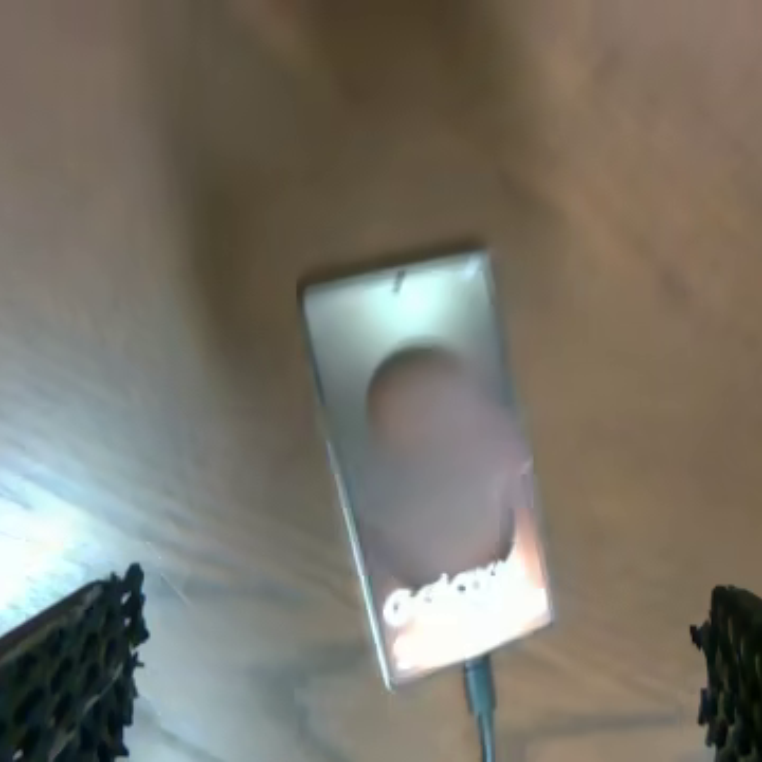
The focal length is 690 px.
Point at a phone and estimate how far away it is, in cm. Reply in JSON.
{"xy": [428, 451], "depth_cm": 27.1}
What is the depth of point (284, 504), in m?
0.259
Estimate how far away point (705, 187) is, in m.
0.315
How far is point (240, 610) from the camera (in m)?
0.257
